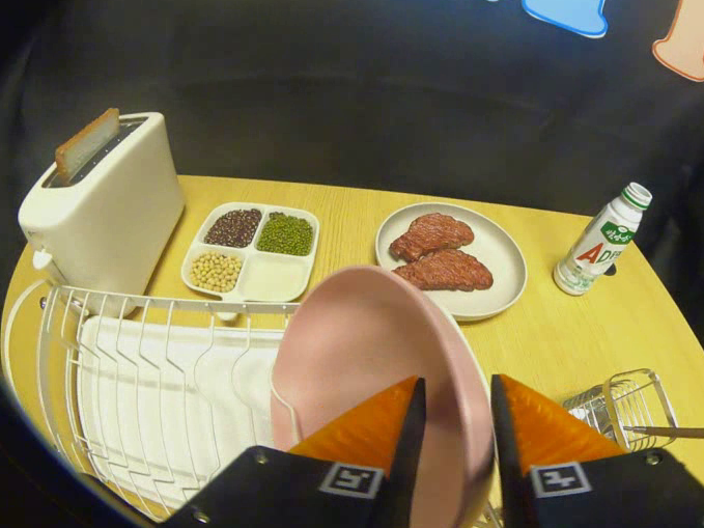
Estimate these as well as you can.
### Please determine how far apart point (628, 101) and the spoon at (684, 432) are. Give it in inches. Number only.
22.1

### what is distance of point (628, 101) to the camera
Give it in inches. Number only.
13.9

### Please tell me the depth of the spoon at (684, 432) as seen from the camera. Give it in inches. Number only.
5.6

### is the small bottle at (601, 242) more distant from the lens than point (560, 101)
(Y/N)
N

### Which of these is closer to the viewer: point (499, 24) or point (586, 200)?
point (499, 24)

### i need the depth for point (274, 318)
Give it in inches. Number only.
13.4

